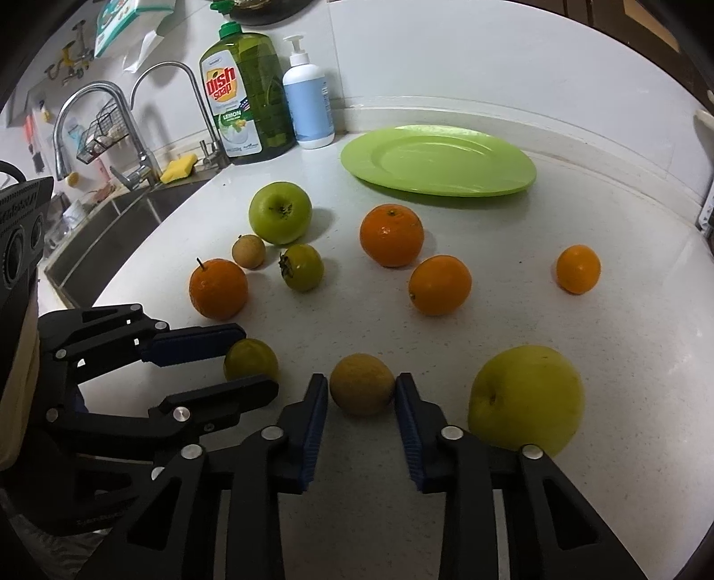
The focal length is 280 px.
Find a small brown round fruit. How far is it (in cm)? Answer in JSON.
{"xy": [363, 389], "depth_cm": 10.9}
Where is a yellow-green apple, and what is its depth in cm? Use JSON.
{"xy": [527, 399], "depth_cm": 7.7}
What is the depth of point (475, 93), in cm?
28.5
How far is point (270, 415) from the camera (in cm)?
12.8
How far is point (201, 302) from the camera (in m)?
0.15
